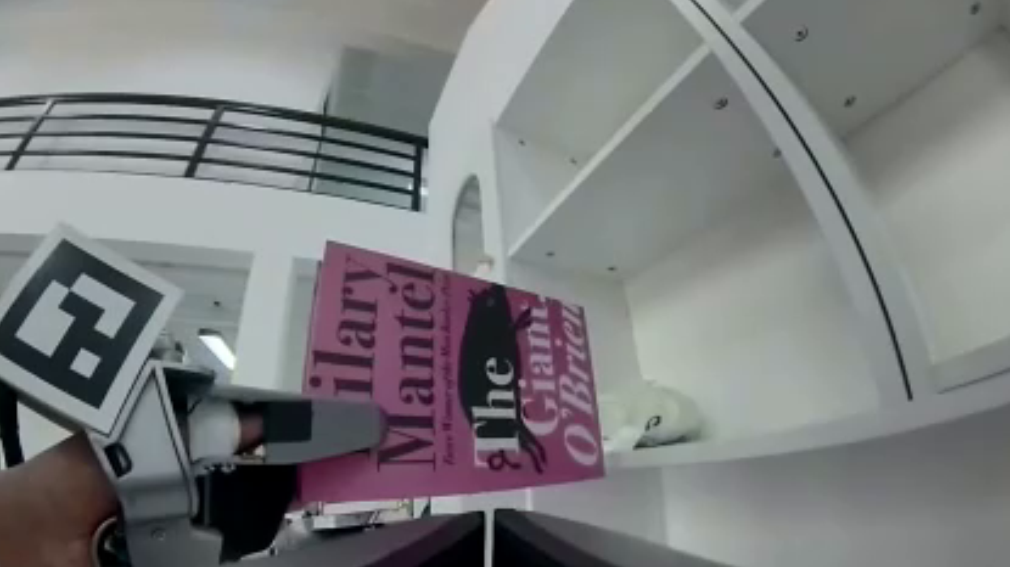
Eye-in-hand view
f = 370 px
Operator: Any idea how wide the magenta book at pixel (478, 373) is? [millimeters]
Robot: ~155 millimeters
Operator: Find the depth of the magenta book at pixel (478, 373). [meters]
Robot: ~0.258 meters
